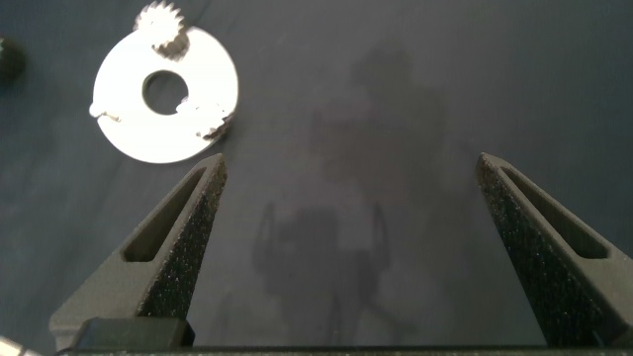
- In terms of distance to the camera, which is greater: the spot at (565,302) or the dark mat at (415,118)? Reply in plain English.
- The dark mat at (415,118) is further away.
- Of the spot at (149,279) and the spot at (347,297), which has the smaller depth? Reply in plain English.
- The spot at (149,279), it seems.
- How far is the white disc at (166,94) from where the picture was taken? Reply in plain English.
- Somewhere near 321 mm.
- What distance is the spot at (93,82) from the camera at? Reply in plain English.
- Estimated at 321 mm.
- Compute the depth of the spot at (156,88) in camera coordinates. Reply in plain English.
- Maybe 321 mm.
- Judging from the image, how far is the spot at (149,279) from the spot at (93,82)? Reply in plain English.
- Roughly 336 mm.
